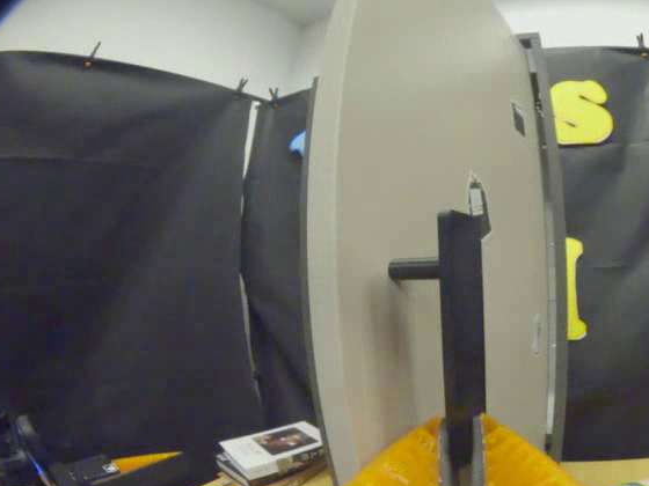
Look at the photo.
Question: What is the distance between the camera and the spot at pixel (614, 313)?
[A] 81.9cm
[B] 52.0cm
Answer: [B] 52.0cm

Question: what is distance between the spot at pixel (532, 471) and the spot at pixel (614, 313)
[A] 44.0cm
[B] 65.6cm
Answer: [B] 65.6cm

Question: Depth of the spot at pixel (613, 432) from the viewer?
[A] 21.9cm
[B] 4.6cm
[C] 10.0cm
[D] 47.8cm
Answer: [D] 47.8cm

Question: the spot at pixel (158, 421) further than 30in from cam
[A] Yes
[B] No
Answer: [A] Yes

